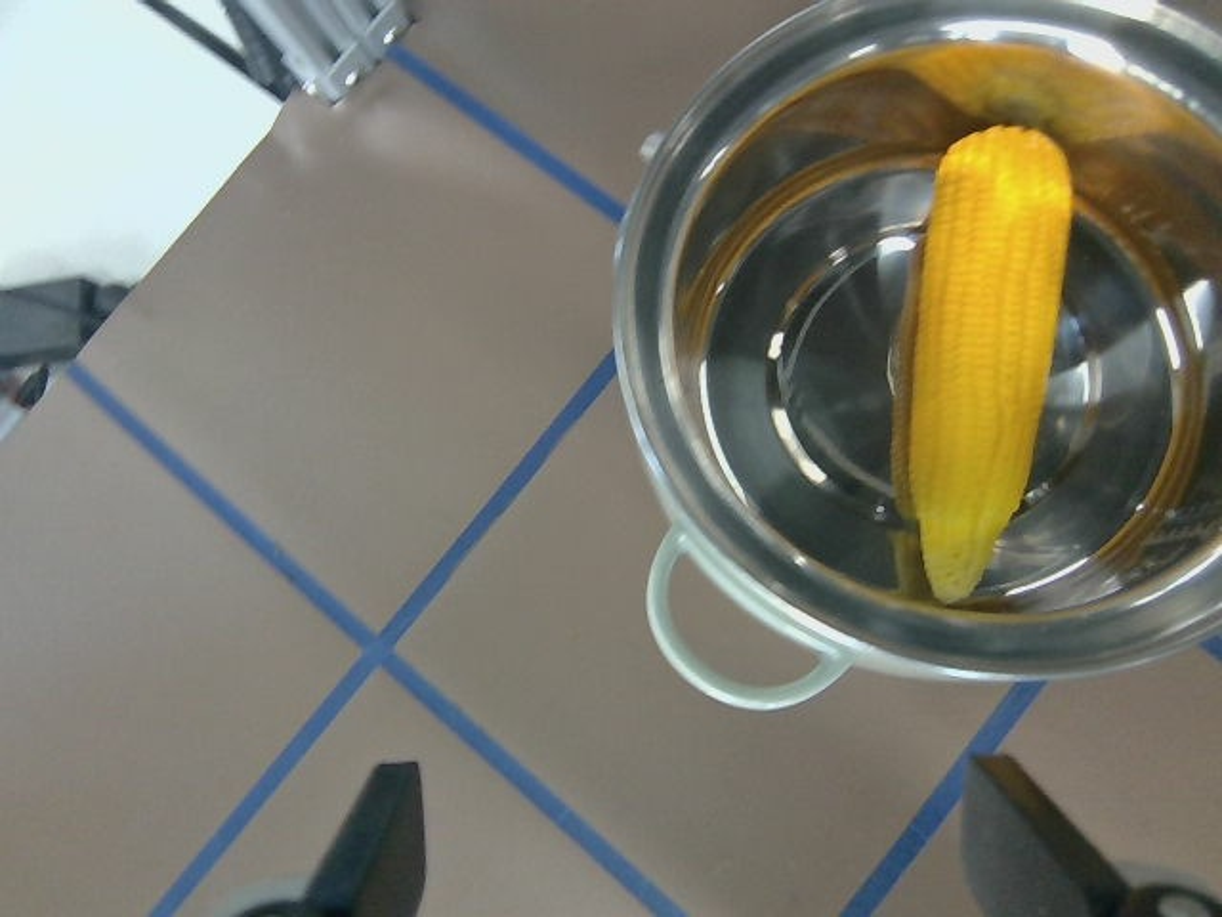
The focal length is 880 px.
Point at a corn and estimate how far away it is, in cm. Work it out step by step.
Pixel: (1003, 191)
Edges: (913, 354), (1047, 373)
Span in pixels = sqrt((1047 - 913)^2 + (373 - 354)^2) = 135 px
Actual span: about 4.7 cm
Distance from the camera = focal length * actual span / span in pixels = 880 * 4.7 / 135 = 30.6 cm
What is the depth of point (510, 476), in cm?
42.8
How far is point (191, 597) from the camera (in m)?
0.441
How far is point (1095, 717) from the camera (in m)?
0.374
